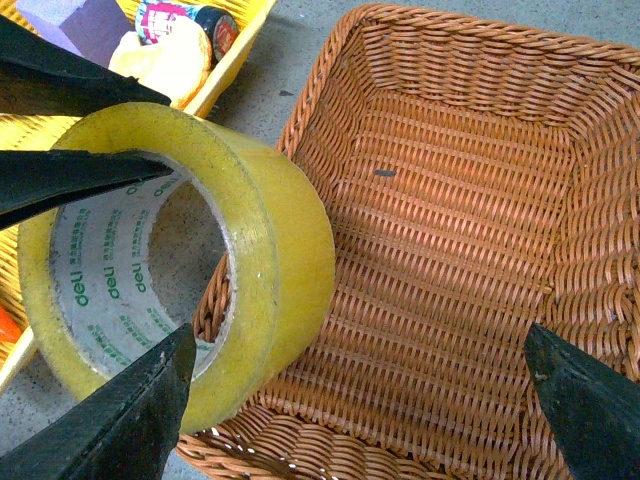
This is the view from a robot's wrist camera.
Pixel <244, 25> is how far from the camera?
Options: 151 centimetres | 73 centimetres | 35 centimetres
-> 35 centimetres
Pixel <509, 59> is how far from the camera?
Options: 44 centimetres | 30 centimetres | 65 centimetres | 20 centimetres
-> 30 centimetres
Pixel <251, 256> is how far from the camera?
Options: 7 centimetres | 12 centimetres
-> 12 centimetres
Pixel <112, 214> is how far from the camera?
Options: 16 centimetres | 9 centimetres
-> 16 centimetres
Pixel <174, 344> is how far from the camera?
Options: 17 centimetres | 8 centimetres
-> 8 centimetres
